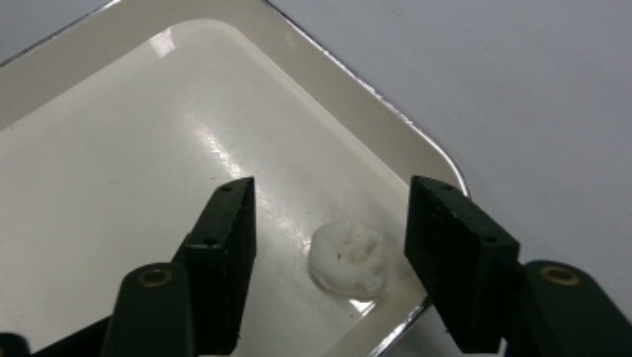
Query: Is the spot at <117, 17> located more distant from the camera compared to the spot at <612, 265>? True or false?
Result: True
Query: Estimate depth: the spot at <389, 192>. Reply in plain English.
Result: Seen from the camera, the spot at <389, 192> lies at a depth of 5.0 inches.
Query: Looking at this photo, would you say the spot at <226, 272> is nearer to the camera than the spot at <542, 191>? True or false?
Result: True
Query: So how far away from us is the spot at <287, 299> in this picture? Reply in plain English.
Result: Relative to the camera, the spot at <287, 299> sits at a depth of 4.4 inches.
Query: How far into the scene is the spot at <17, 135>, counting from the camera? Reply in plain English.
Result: Along the camera's viewing axis, the spot at <17, 135> is 5.5 inches out.
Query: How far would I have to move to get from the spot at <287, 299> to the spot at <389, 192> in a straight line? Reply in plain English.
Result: Straight-line distance, the spot at <287, 299> to the spot at <389, 192>: 1.8 inches.
